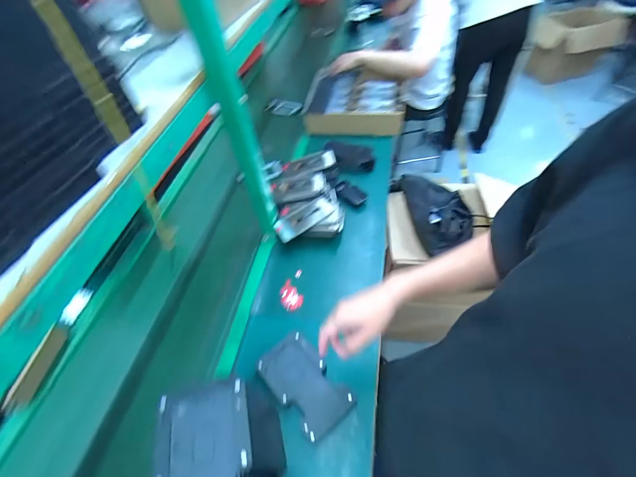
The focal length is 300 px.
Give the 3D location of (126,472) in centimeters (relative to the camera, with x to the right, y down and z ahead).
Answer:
(-37.4, 45.9, 59.5)

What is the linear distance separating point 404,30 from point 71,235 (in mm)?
1586

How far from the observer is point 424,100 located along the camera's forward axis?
5.255 feet

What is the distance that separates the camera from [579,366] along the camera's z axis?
0.705ft

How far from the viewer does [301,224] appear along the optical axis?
0.818m

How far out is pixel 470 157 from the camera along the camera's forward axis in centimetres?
224.8

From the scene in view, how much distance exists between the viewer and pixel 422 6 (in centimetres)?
128.4

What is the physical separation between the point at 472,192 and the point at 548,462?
91.6 centimetres

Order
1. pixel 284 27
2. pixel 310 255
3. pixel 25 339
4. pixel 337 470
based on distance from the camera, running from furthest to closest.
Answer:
1. pixel 284 27
2. pixel 310 255
3. pixel 337 470
4. pixel 25 339

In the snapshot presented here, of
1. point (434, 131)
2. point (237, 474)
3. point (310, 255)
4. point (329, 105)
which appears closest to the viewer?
point (237, 474)

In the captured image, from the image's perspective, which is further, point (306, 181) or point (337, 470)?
point (306, 181)

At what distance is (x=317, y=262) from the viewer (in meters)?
0.794

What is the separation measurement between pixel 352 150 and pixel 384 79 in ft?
1.444

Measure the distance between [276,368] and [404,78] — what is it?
119.7cm

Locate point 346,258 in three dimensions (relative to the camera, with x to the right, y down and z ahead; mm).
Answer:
(75, 52, 801)

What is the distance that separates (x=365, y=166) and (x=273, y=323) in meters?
0.582

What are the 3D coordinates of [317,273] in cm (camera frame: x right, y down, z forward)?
(-0.2, 9.0, 77.6)

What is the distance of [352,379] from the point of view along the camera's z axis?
24.04 inches

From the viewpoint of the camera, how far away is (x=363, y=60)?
4.020 ft

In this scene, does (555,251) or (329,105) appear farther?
(329,105)

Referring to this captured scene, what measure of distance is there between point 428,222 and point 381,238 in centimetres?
13.6

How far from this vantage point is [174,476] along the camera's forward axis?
1.105 feet

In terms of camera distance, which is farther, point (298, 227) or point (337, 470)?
point (298, 227)
